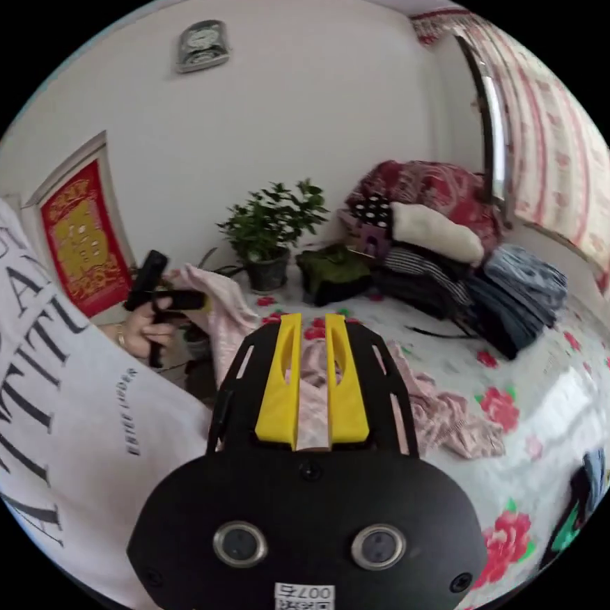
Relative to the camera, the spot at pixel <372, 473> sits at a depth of 0.04 meters.
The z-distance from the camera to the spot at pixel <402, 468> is 0.04 meters.
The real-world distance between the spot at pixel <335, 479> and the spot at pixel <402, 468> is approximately 0.02 meters.
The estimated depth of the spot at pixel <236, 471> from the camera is 0.04 meters.
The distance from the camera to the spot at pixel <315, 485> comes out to 0.04 meters.
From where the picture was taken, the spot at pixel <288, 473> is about 0.04 meters away.
